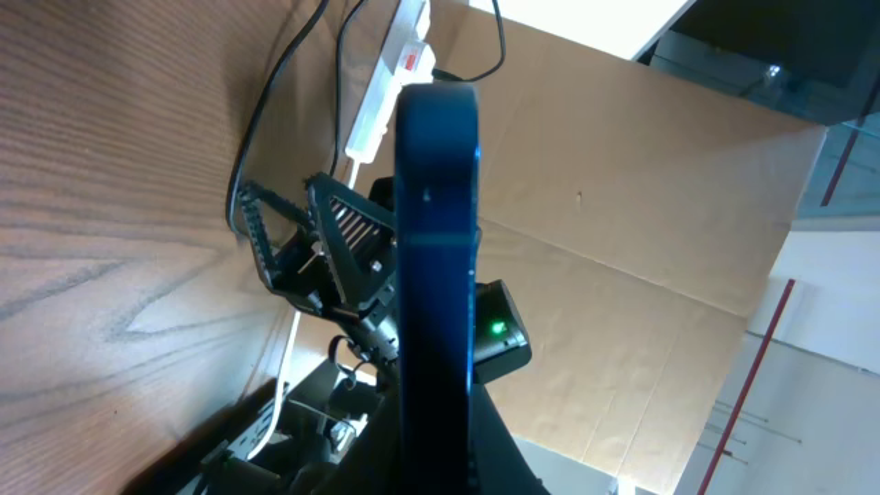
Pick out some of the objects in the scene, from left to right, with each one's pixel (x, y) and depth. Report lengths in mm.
1. white power strip: [404, 58]; 505 mm
2. brown cardboard sheet: [635, 219]; 924 mm

